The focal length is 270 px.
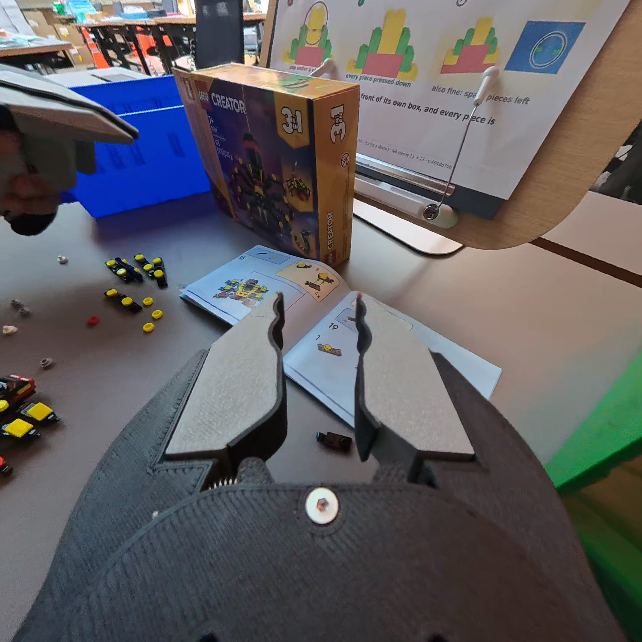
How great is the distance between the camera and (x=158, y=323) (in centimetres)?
23.7

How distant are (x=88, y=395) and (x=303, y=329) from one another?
163 millimetres

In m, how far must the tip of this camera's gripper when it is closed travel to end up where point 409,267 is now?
0.16

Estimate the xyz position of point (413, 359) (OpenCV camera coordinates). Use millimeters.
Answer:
(31, 13, 90)

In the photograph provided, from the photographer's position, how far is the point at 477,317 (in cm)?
23.1

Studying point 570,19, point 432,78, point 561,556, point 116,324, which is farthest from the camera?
point 116,324

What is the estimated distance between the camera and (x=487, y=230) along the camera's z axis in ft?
0.66

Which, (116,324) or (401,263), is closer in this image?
(116,324)

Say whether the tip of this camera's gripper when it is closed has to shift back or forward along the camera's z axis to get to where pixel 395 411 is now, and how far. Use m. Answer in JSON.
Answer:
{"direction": "back", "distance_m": 0.080}

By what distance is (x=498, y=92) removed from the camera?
0.596ft

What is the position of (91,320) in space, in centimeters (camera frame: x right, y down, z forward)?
(-20.1, -0.1, 23.6)

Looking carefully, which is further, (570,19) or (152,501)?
(570,19)

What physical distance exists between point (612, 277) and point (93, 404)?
1.489 feet

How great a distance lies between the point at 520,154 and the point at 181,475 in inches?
9.86

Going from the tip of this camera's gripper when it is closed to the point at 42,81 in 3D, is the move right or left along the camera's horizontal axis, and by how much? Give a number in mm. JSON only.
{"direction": "left", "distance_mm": 212}

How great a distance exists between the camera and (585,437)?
0.13 meters

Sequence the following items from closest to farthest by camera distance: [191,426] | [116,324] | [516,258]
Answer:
[191,426] → [116,324] → [516,258]

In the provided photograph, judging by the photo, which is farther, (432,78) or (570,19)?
(432,78)

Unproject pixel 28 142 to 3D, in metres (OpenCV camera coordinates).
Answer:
(-0.212, -0.129, 0.195)

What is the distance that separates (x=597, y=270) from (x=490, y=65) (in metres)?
0.21

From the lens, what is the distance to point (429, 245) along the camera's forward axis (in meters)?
0.29

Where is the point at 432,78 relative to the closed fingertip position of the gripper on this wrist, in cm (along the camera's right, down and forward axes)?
(8.4, -16.9, 5.1)

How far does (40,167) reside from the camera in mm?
208

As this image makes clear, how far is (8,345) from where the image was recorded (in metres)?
0.23

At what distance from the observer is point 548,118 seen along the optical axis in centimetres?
16.9

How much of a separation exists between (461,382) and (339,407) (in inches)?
4.35

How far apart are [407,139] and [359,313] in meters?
0.18
